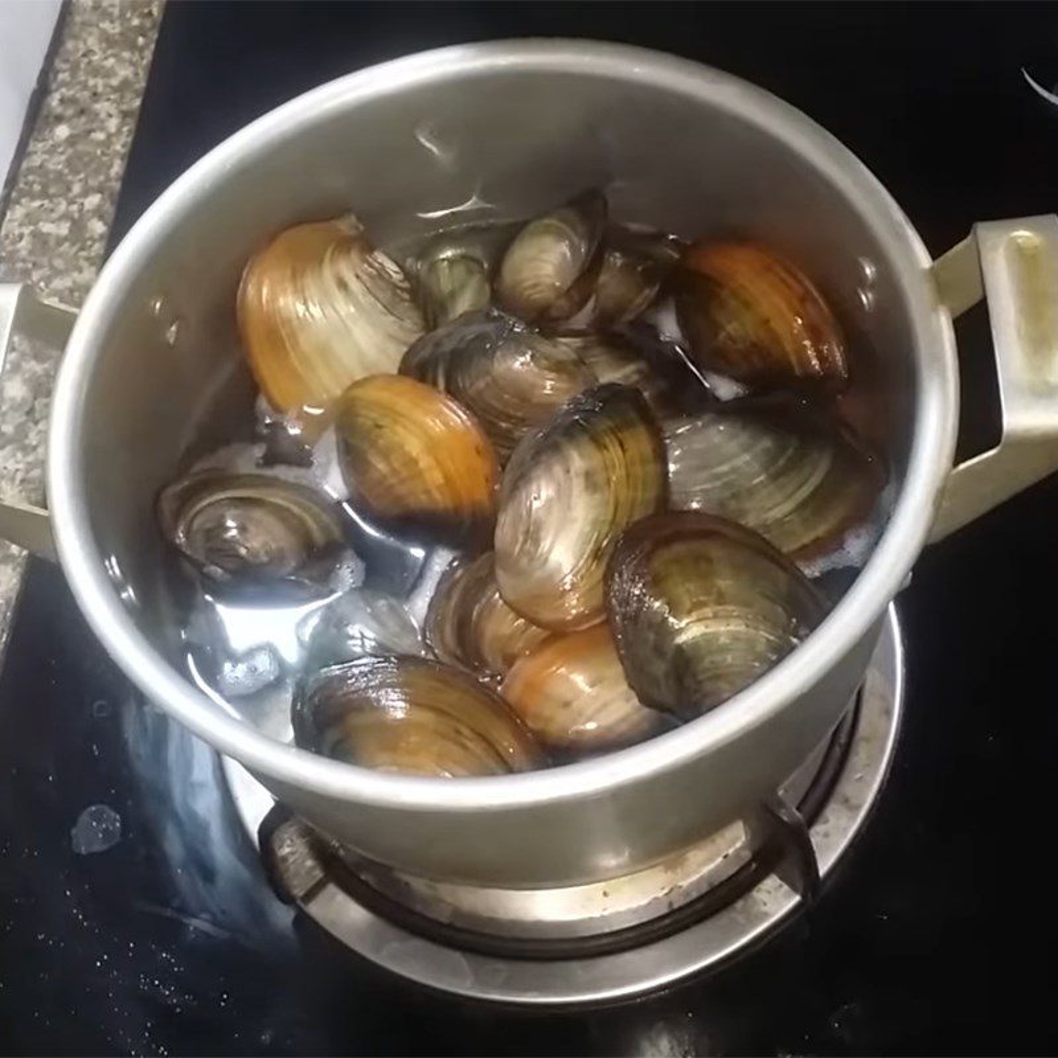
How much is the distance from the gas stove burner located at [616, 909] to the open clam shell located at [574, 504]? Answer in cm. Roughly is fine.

13 cm

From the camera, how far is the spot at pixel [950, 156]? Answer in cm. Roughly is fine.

74 cm

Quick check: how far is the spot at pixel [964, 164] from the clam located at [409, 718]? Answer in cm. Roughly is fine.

30 cm

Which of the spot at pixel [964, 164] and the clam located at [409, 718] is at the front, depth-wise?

the clam located at [409, 718]

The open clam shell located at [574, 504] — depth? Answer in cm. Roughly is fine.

61 cm

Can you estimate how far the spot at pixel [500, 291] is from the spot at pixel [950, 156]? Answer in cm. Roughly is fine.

17 cm

